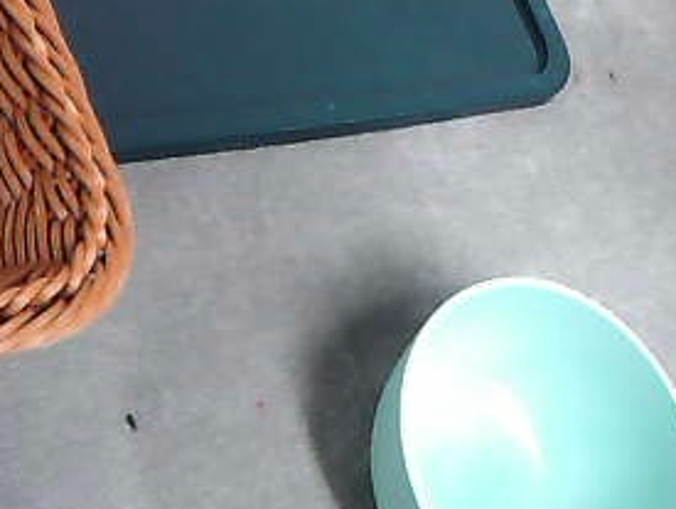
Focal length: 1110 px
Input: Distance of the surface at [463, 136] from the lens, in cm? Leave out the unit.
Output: 46.5
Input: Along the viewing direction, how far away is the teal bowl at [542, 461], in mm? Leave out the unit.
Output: 409
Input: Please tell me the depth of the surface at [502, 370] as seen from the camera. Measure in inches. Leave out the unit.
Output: 16.0
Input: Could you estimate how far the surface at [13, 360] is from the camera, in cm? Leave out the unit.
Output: 33.2
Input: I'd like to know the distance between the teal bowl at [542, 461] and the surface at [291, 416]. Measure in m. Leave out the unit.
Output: 0.103
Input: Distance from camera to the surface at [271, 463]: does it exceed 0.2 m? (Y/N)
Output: Y
